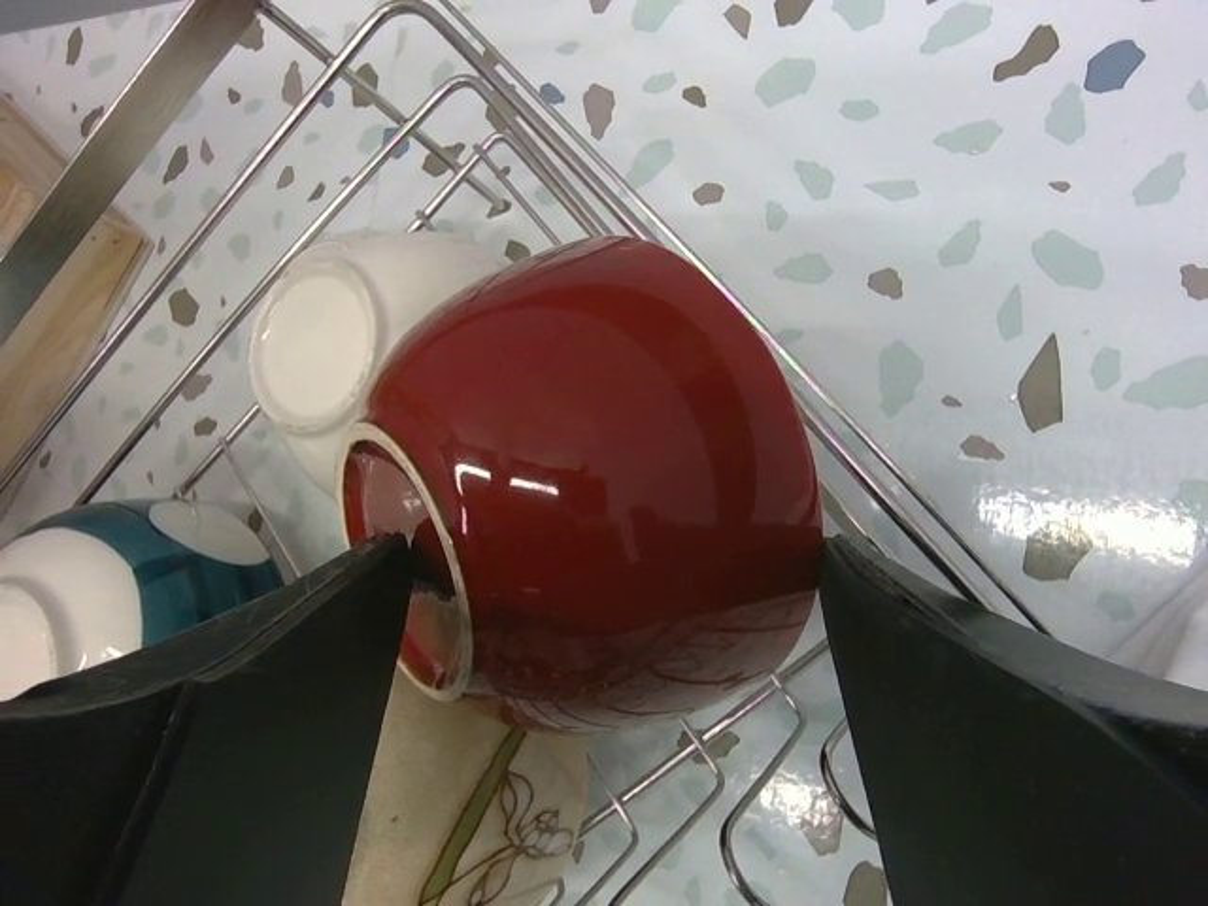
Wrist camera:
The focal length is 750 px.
[INFO] breadth of the red bowl @ (x=580, y=438): 3 inches
[INFO] foreground pick, the dish rack @ (x=559, y=184) vs the white bowl @ (x=350, y=297): the white bowl
[INFO] d(the red bowl @ (x=580, y=438), the beige bowl @ (x=476, y=803)): 4 inches
[INFO] the beige bowl @ (x=476, y=803) depth (from camera): 7 inches
